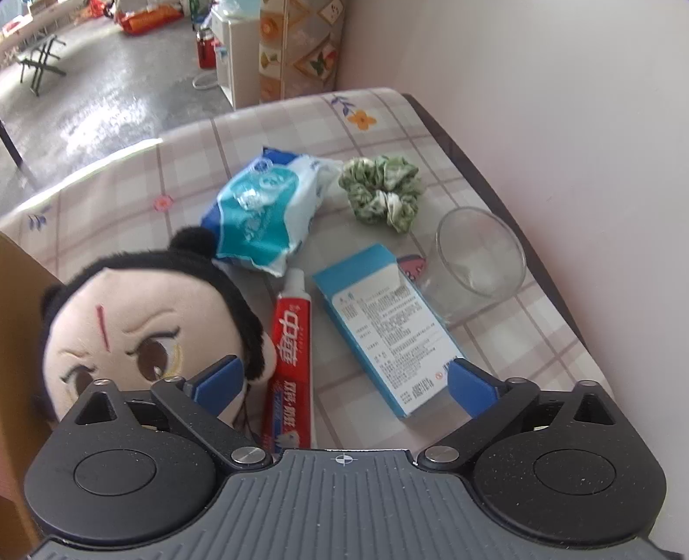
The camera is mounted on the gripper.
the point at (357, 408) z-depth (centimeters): 23
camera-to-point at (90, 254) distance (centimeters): 26
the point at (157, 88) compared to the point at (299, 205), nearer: point at (299, 205)
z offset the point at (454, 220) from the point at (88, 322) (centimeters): 10
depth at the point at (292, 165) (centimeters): 26
